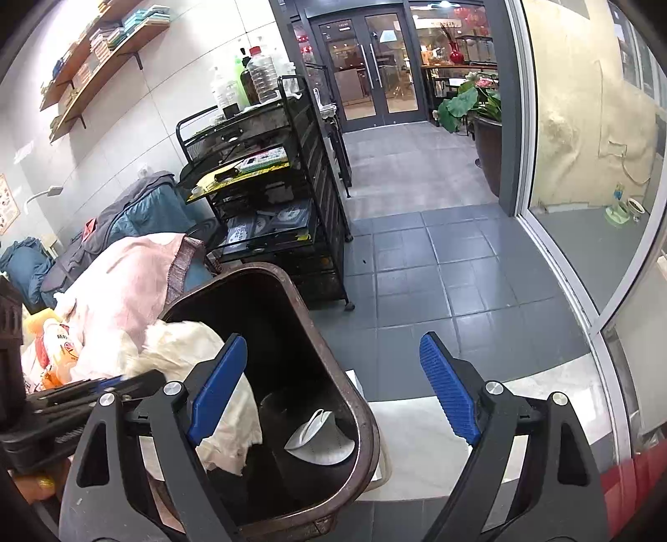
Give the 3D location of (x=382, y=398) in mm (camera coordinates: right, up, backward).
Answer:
(156, -421, -761)

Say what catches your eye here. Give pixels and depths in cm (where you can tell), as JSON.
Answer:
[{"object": "grey tiled floor", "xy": [438, 267], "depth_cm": 111.1}, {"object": "white face mask", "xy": [319, 438], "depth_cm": 36.3}, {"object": "black wire cart", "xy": [271, 200]}, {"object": "bin", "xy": [359, 400], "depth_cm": 17.5}]

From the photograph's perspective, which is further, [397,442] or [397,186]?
[397,186]

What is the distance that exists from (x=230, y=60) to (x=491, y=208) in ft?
4.985

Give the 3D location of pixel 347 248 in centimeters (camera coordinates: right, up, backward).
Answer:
(6.7, 11.6, -137.8)

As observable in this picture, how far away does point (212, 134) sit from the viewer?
60.3cm

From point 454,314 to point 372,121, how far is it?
12.549 feet

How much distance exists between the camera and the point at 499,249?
107.2cm

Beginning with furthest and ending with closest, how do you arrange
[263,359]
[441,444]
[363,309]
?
[363,309] → [441,444] → [263,359]

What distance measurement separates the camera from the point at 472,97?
120.9cm

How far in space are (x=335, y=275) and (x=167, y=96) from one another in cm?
122.6

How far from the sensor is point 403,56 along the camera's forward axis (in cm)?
282.5

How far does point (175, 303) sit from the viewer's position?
0.300 meters

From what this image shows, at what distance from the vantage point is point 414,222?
141.5 centimetres

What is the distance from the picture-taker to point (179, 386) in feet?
0.224

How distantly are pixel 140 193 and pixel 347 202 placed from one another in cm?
150.1

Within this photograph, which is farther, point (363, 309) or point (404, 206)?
point (404, 206)

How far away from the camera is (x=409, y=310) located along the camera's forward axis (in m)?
0.989
